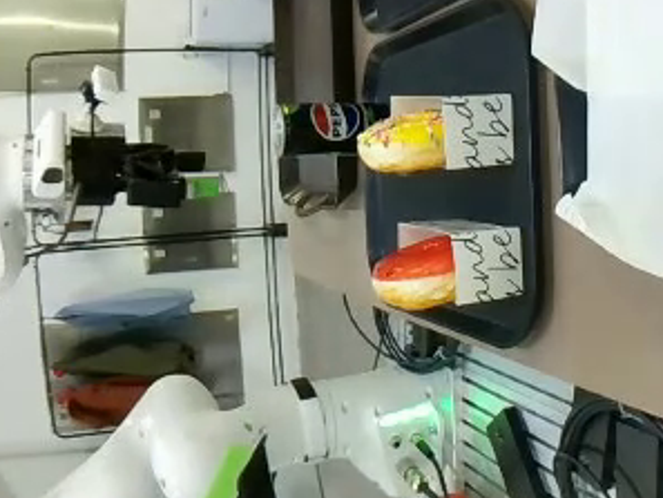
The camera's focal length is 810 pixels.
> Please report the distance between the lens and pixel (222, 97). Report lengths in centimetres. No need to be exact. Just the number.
376
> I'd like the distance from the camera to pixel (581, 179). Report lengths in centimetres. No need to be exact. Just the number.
47
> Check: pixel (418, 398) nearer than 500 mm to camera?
No.
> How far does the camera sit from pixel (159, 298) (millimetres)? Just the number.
3797
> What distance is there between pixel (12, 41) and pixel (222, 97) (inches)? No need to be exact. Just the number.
41
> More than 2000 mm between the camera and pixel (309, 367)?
Yes.
